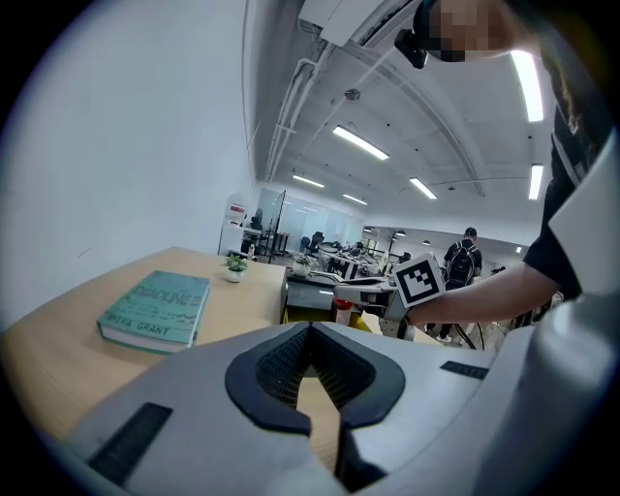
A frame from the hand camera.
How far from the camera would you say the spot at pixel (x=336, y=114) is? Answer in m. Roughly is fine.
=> 2.6 m
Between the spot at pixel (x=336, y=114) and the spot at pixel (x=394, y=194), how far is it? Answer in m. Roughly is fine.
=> 4.0 m
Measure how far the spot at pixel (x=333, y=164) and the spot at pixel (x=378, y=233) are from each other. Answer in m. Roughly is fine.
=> 3.2 m
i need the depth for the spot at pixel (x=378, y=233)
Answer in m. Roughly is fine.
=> 5.5 m
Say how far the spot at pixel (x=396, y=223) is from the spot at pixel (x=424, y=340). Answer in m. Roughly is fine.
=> 5.5 m
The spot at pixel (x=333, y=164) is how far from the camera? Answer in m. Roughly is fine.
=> 5.0 m
